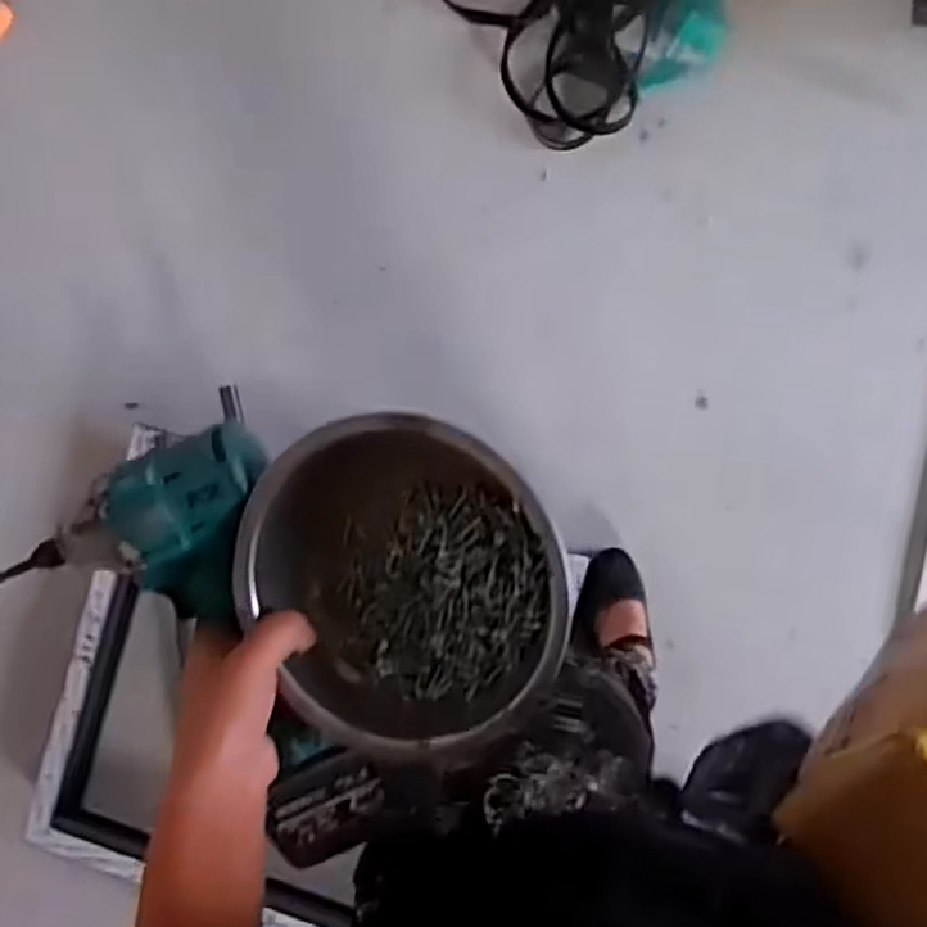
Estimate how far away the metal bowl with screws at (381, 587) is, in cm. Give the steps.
Edges: (400, 412), (400, 763)
Actual size: about 19.0 cm
Size in pixels = 763 - 412 = 351 px
Focal length: about 940 px
Depth = focal length * actual size / size in pixels = 940 * 19.0 / 351 = 50.9 cm
